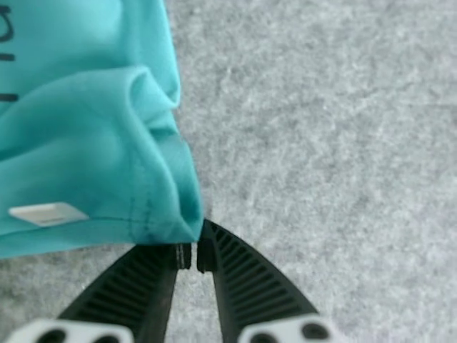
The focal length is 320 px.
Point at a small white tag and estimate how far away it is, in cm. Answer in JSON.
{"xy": [46, 213], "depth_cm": 12.7}
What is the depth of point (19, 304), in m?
0.147
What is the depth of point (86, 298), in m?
0.083
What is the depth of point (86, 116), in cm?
12.1
